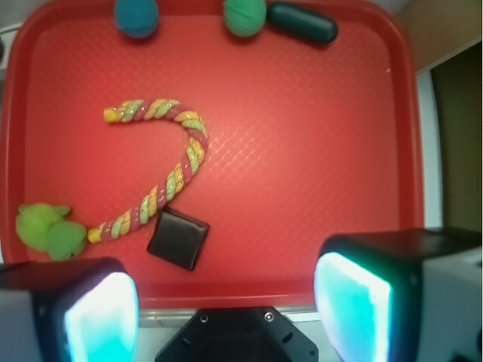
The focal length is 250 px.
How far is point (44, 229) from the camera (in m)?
0.20
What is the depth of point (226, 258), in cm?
23.6
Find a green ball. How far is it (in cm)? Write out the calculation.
Location: (244, 15)
Edges: (224, 18), (265, 18)
Size in pixels = 265 - 224 = 41 px
Real size ≈ 3.7 cm
Depth = focal length · real size / size in pixels = 250 · 3.7 / 41 = 22.6 cm
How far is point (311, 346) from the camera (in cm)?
22.4
